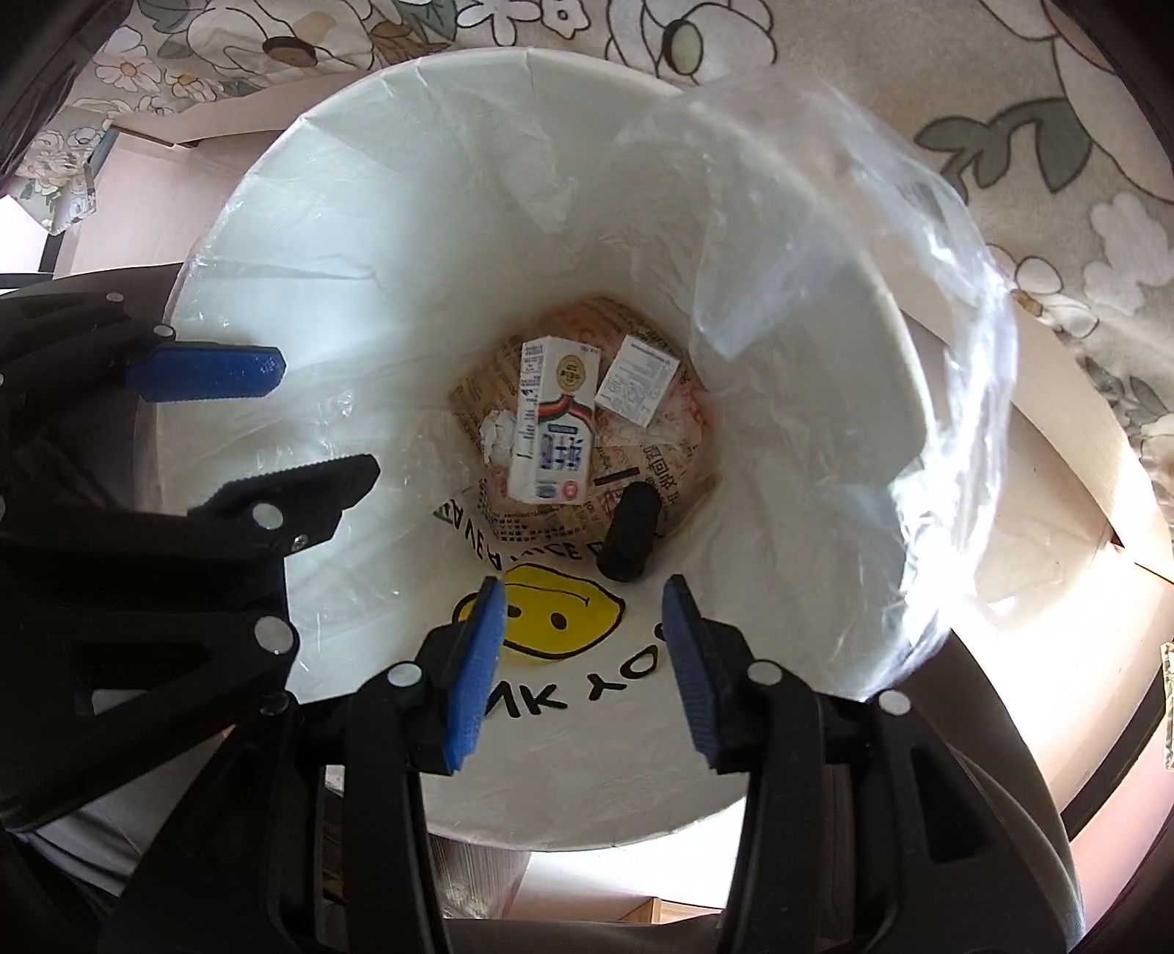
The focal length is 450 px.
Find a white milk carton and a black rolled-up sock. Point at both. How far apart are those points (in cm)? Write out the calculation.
White milk carton: pixel (551, 434), depth ≈ 32.7 cm
Black rolled-up sock: pixel (630, 539), depth ≈ 31.5 cm
Offset in the image plane ≈ 9.4 cm
Depth offset = 32.7 − 31.5 = 1.2 cm
Distance = √(offset in the image plane² + depth offset²) = √(9.4² + 1.2²) = 9.5 cm
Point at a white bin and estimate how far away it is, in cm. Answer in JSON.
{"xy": [308, 243], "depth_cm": 13.6}
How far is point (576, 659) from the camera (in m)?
0.226
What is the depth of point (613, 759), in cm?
14.3
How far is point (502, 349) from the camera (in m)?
0.349
